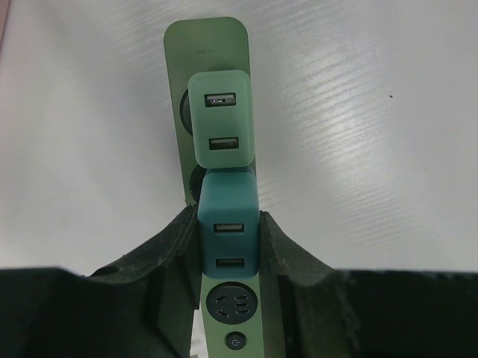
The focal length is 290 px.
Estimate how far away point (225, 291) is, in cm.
20.2
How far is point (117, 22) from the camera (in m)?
0.17
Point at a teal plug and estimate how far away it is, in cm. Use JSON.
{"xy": [228, 231], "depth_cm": 11.9}
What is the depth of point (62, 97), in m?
0.19
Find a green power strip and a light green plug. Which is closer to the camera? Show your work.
Green power strip: at (205, 37), depth ≈ 15.1 cm
Light green plug: at (220, 119), depth ≈ 11.8 cm
Comparison: 11.8 < 15.1
Closer: light green plug
